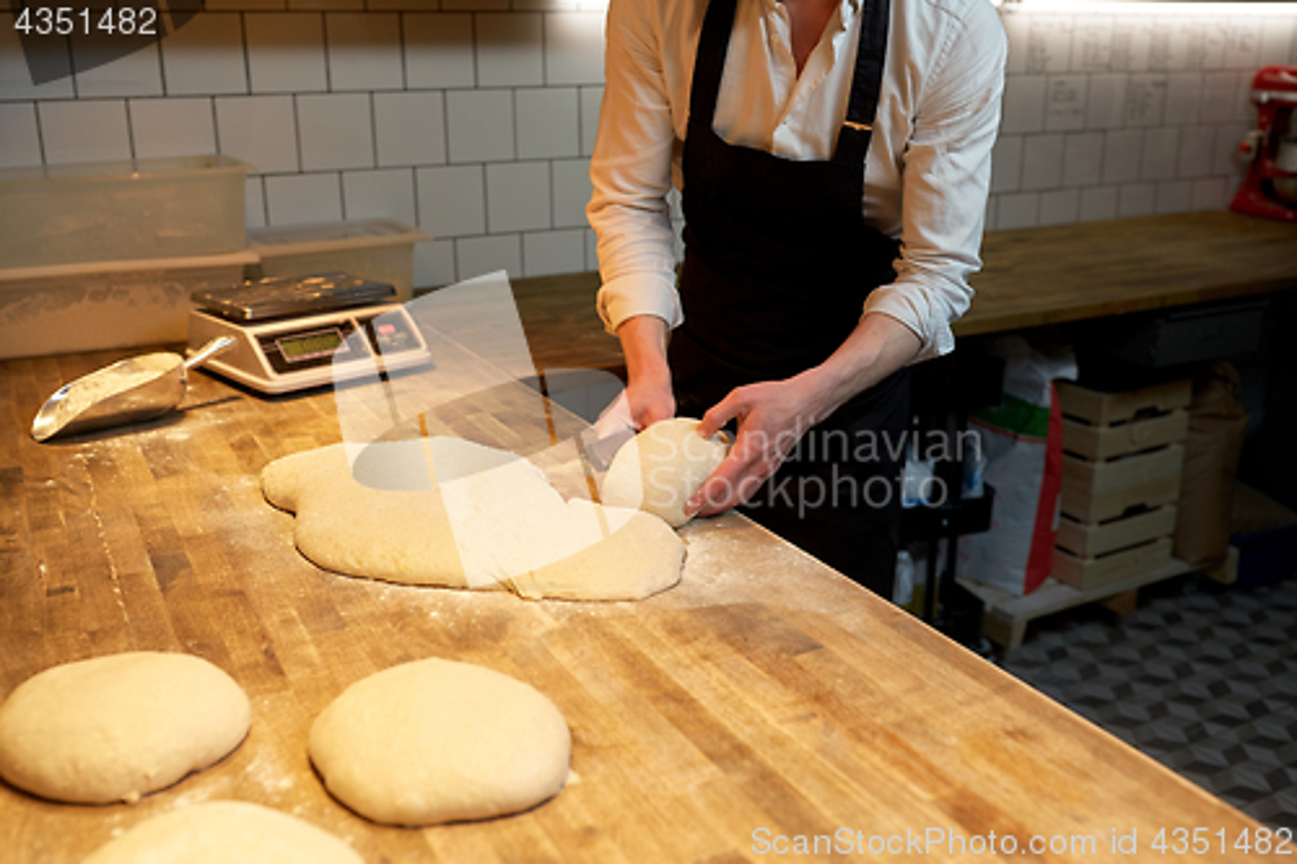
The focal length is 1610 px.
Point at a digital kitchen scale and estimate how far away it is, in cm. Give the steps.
Location: (307, 330)
Edge pixels: (190, 328), (421, 336)
Size in pixels = √((421 − 190)² + (336 − 328)²) = 231 px
Physical size ≈ 34.5 cm
Distance from the camera = focal length × physical size / size in pixels = 1610 × 34.5 / 231 = 240.5 cm
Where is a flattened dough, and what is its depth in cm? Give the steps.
Location: (465, 522)
Edge pixels: (263, 486), (683, 559)
Size in pixels = √((683 − 263)² + (559 − 486)²) = 426 px
Physical size ≈ 49.7 cm
Distance from the camera = focal length × physical size / size in pixels = 1610 × 49.7 / 426 = 187.8 cm
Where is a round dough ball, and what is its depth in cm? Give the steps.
Location: (224, 839)
Edge pixels: (86, 860), (346, 844)
Size in pixels = √((346 − 86)² + (860 − 844)²) = 260 px
Physical size ≈ 23.4 cm
Distance from the camera = focal length × physical size / size in pixels = 1610 × 23.4 / 260 = 144.9 cm
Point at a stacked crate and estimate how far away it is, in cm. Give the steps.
Location: (1119, 481)
Edge pixels: (1095, 587), (1137, 390)
Size in pixels = √((1137 − 1095)² + (587 − 390)²) = 201 px
Physical size ≈ 40.1 cm
Distance from the camera = focal length × physical size / size in pixels = 1610 × 40.1 / 201 = 321.2 cm
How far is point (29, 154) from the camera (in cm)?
264.9
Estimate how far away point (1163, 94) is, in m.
3.819
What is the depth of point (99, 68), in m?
2.666
